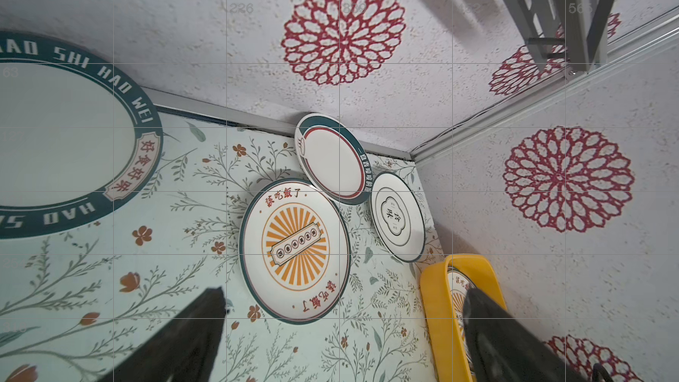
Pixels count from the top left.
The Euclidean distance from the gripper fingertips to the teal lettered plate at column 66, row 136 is 0.31 meters.
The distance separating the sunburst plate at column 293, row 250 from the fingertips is 0.28 meters.
